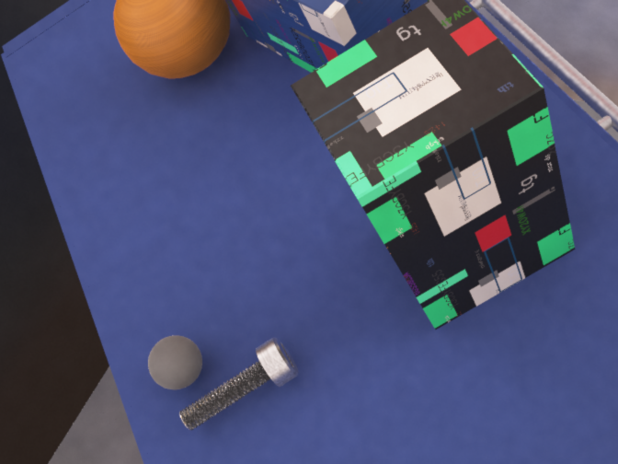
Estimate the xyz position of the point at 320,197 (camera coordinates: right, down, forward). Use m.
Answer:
(0.007, -0.020, 0.458)

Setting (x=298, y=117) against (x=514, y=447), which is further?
(x=298, y=117)

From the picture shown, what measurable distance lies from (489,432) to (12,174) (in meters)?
0.679

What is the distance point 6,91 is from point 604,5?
62.3 centimetres

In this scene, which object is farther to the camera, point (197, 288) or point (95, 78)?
point (95, 78)

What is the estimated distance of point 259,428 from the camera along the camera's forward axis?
401 mm

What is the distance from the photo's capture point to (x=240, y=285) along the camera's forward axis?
1.470ft

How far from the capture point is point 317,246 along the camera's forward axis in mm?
442

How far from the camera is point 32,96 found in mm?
604

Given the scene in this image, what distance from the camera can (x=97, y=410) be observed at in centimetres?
91.7

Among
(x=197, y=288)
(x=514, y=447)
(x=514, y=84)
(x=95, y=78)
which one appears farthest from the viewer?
(x=95, y=78)

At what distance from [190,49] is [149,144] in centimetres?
7.0

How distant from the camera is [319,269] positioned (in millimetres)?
434

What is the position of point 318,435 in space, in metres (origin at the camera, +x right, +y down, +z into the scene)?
(0.005, 0.099, 0.387)

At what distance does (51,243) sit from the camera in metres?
0.950

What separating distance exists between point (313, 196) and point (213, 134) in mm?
93

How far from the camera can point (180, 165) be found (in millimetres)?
512
